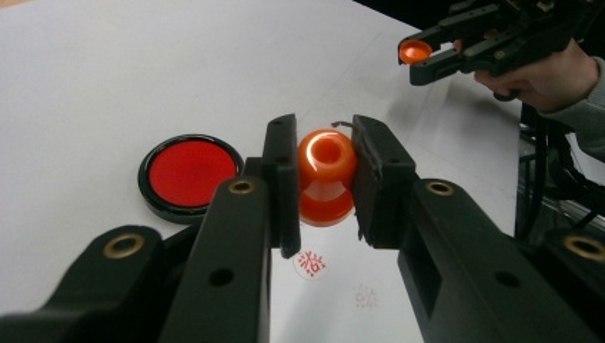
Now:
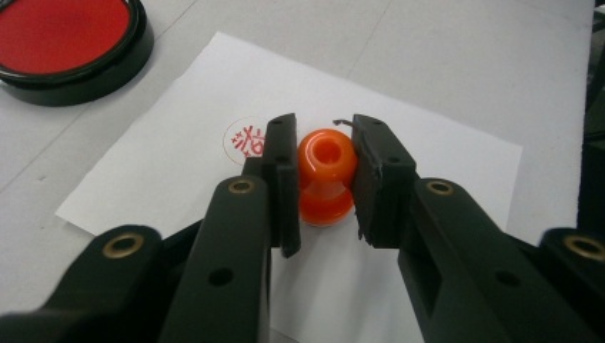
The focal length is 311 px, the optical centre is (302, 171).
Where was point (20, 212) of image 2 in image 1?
hidden
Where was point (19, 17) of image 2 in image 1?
[168, 163]
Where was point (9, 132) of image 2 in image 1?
hidden
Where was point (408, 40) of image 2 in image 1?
hidden
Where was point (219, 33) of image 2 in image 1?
hidden
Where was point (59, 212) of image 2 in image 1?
hidden
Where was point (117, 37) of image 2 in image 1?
hidden
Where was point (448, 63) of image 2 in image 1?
hidden
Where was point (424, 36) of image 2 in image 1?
hidden
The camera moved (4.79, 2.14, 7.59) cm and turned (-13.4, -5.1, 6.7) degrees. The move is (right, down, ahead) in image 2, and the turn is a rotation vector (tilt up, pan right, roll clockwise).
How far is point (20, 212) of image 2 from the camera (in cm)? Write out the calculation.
Match in image 1: hidden, so can't triangulate
Estimated depth ≈ 10.9 cm
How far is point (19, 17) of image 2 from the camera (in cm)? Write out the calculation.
Match in image 1: (168, 163)
Lens distortion: small
Without the rotation = (168, 163) rotated by (13.4, 5.1, -6.7) degrees = (192, 104)
Shift in x = 192 − 19 = 173 px
Pixels from centre = 192 − 302 = -110 px
Depth = (focal length × move right − pixels from centre × move ahead) / shift = (311 × 4.79 − (-110) × 7.59) / 173 = (1489.69 − (-834.9)) / 173 = 2324.59 / 173 = 13.4 cm
